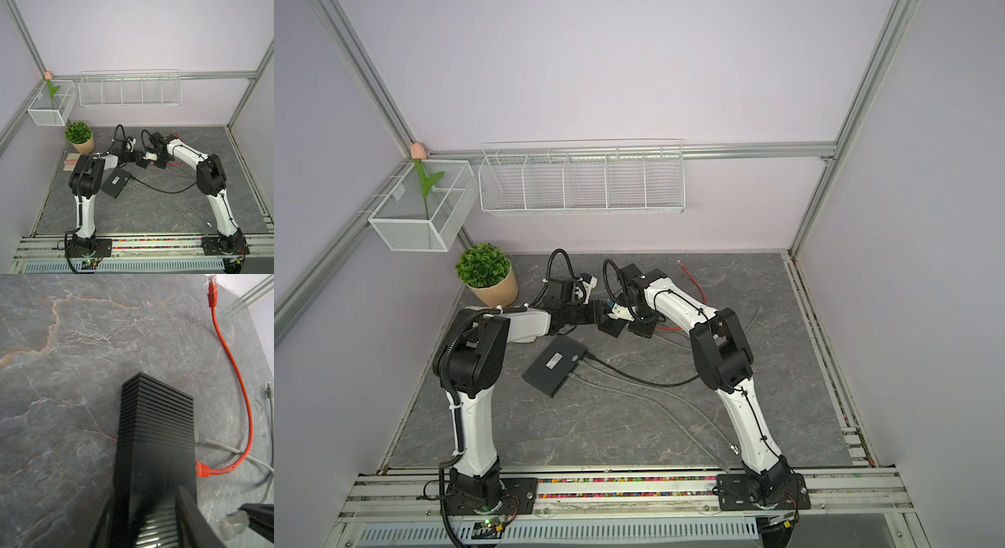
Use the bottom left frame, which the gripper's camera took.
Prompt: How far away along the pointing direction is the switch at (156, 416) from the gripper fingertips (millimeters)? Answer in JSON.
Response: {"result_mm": 42}

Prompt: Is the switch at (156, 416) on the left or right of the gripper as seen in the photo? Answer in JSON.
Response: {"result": "right"}

